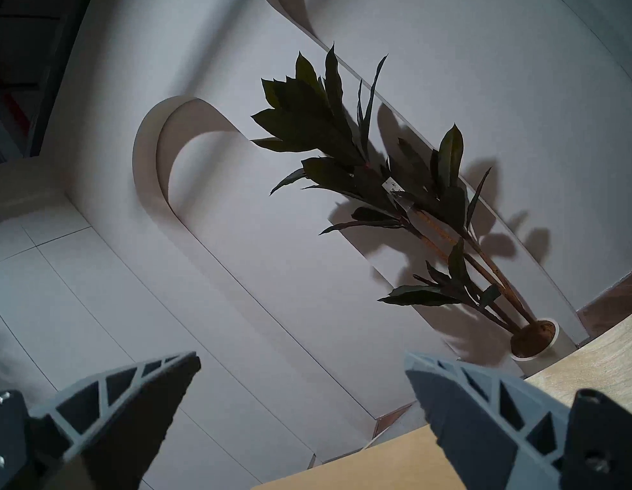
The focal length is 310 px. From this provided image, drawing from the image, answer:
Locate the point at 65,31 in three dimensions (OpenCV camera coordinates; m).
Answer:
(-1.496, -1.316, 1.522)

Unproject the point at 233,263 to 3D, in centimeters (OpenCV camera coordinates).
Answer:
(-50.6, 10.5, 188.6)

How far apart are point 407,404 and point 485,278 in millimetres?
1015

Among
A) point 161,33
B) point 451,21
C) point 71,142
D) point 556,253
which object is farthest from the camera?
point 71,142

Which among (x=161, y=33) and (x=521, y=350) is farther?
(x=161, y=33)

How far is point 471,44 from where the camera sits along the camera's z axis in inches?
45.00

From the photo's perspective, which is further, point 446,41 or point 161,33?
point 161,33

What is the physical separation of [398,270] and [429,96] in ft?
2.392

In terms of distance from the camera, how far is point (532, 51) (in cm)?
106.2

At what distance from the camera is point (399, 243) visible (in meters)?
1.302

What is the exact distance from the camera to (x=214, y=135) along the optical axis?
5.431 ft

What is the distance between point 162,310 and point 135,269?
323 mm

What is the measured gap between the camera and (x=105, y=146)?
1716 mm

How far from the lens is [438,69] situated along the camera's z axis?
121.8cm

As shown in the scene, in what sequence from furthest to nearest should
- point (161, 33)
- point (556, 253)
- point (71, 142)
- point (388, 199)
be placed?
point (71, 142) → point (161, 33) → point (556, 253) → point (388, 199)

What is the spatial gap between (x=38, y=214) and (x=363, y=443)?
2456 mm

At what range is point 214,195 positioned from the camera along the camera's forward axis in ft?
5.832

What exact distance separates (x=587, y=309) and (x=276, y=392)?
5.631 ft

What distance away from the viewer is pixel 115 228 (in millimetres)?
1871

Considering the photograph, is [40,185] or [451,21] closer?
[451,21]

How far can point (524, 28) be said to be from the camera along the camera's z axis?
3.423 feet

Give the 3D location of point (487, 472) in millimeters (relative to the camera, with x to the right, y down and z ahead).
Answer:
(43, 56, 66)

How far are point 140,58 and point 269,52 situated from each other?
0.761 m
